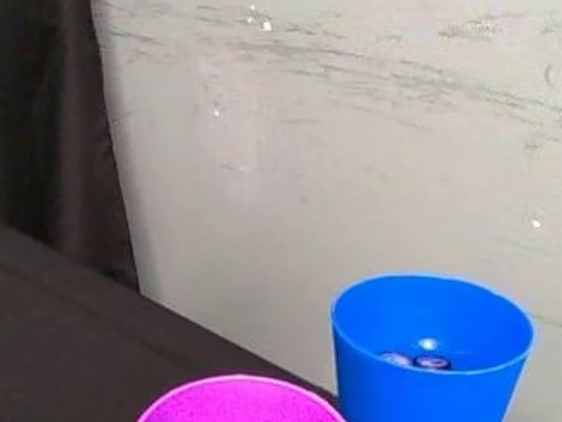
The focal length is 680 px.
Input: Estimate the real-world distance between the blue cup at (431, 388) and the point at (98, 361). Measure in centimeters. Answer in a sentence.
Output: That's roughly 34.3 cm.
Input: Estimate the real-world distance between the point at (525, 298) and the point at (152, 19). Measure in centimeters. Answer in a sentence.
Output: That's roughly 56.2 cm.
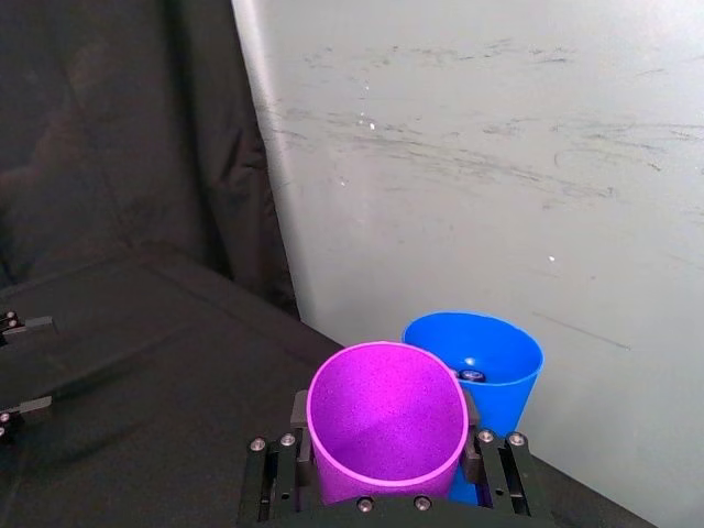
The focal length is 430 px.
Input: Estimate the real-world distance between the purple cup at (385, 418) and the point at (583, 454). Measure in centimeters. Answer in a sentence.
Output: That's roughly 61.6 cm.
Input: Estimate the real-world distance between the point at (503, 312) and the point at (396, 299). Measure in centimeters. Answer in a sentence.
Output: That's roughly 22.6 cm.
